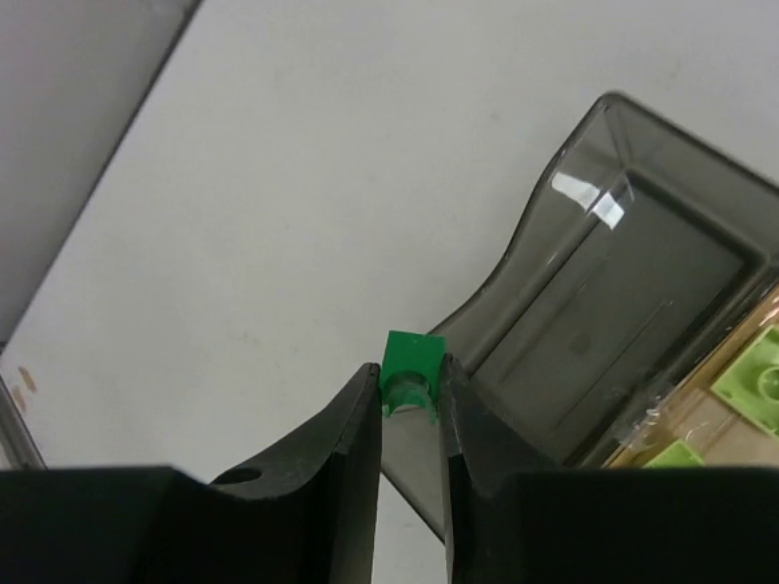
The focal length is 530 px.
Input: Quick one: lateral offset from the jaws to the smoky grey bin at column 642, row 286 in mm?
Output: It comes to 96 mm to the right.
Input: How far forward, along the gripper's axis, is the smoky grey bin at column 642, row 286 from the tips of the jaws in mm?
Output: The smoky grey bin at column 642, row 286: 69 mm.
